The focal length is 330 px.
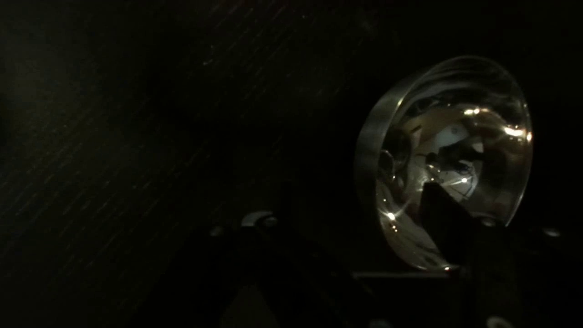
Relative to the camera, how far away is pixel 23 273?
0.164m

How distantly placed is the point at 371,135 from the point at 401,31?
0.089m

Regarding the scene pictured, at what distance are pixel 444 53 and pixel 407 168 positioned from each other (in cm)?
9.7

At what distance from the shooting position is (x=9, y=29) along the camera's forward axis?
0.478 feet

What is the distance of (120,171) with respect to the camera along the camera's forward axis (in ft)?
0.567

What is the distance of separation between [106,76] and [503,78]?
214mm

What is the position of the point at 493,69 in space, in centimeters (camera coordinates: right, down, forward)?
(11.3, -5.4, 19.0)

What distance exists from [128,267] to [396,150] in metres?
0.168

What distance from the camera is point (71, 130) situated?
0.161 metres

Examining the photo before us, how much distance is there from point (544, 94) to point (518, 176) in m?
0.134

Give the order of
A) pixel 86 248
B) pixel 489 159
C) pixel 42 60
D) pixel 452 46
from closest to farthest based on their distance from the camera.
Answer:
1. pixel 42 60
2. pixel 86 248
3. pixel 489 159
4. pixel 452 46

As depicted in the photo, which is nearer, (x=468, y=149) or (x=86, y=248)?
(x=86, y=248)

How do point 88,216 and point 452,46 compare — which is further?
point 452,46

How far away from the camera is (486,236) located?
0.110 metres

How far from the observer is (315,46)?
8.01 inches

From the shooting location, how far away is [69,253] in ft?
0.558

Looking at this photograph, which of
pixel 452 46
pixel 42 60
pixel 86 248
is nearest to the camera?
pixel 42 60

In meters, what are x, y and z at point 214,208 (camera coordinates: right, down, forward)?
(-0.046, 0.025, 0.196)

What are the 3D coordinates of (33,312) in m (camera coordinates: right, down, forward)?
(-0.130, 0.074, 0.168)

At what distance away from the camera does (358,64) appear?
0.217 metres

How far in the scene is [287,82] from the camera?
0.200m

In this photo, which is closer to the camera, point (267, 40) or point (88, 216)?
point (88, 216)

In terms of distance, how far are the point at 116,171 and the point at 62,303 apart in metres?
0.074
